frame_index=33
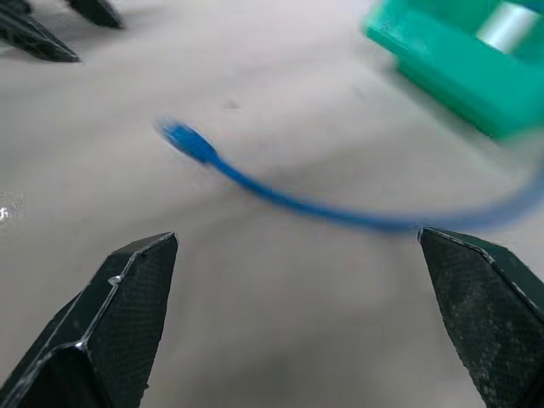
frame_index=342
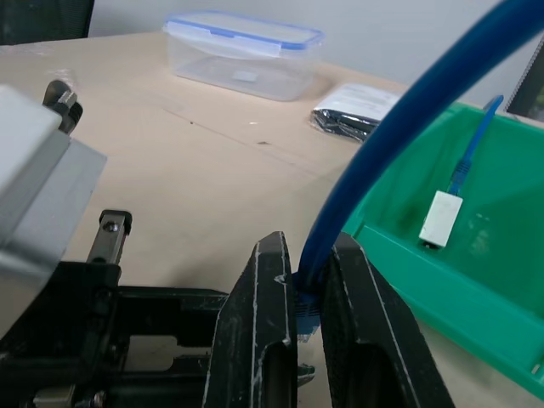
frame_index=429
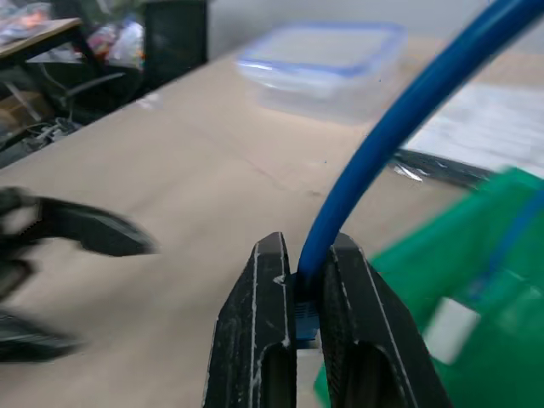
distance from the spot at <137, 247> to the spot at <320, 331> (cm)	13
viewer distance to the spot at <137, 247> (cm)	18
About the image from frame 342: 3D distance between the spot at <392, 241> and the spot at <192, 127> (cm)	24
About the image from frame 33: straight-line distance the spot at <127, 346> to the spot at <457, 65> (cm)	19
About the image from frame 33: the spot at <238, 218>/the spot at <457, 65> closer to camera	spot at <238, 218>
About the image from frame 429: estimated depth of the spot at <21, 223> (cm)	17
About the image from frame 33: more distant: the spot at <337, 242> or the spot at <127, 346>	spot at <337, 242>
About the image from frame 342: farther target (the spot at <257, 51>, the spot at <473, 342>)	spot at <257, 51>
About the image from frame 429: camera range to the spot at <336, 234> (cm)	7
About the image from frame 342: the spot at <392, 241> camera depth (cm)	16
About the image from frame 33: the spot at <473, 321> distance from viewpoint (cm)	7
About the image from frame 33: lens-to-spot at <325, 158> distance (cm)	16
